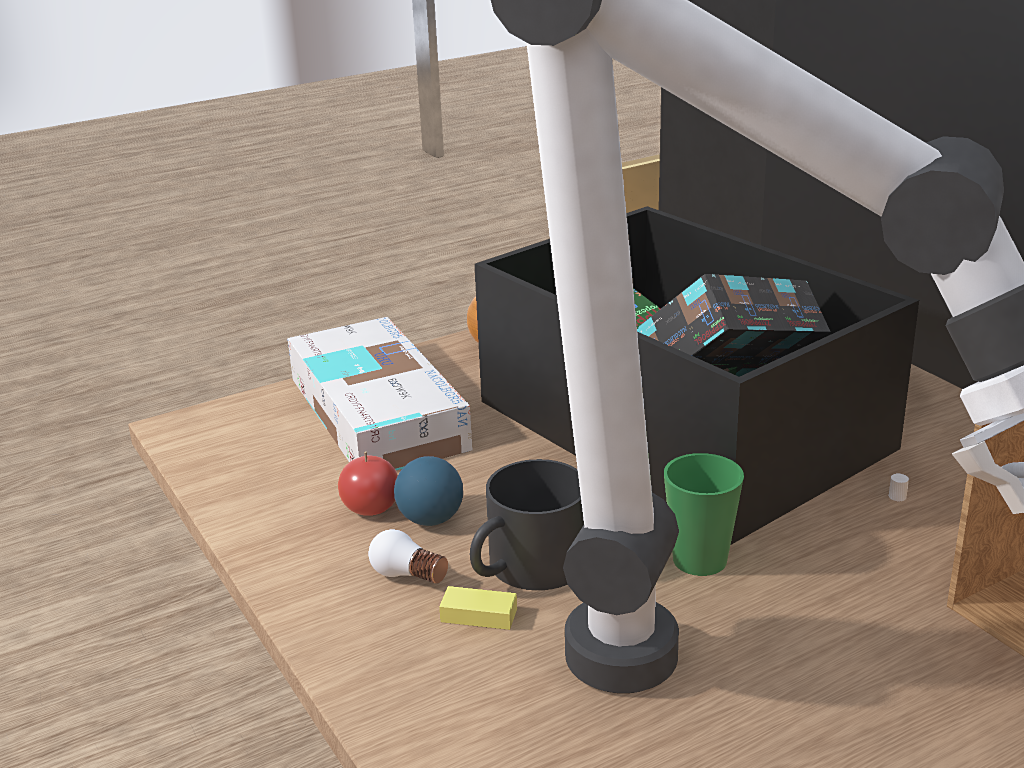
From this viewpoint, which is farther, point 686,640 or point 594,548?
point 686,640

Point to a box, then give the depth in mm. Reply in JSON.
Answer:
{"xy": [379, 394], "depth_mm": 1343}

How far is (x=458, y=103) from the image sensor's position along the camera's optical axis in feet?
17.55

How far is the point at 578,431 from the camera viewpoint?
3.038 feet

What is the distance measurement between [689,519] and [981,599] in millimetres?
257

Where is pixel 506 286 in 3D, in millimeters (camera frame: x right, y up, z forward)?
(-6, 103, 1326)

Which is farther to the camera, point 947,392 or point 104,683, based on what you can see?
point 104,683

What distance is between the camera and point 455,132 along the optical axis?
16.303 ft

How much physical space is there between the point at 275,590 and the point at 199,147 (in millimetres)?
4058

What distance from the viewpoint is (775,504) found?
3.933ft

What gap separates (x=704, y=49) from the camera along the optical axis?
2.578 ft

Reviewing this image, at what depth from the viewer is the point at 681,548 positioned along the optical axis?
112.6 centimetres

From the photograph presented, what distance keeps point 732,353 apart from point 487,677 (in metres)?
0.41

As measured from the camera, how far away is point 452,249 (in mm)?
3858

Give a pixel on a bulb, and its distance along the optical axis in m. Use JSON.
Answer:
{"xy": [405, 557], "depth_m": 1.121}

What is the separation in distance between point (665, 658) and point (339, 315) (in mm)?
2559

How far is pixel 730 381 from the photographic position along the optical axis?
1.10 meters

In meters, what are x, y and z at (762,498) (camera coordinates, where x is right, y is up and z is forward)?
(0.235, -0.107, 1.181)

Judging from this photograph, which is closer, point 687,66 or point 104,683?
point 687,66
